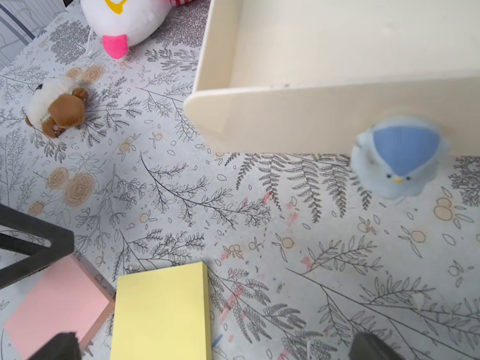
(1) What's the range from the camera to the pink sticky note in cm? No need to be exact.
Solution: 25 cm
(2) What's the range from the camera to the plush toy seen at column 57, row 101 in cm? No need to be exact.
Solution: 36 cm
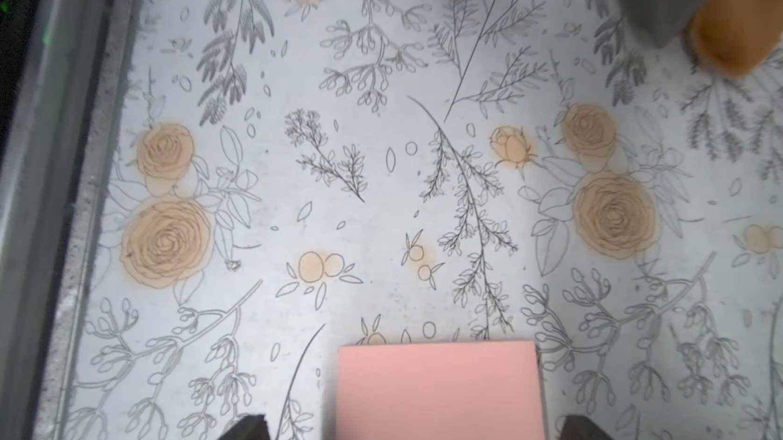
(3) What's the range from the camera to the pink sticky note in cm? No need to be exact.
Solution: 12 cm
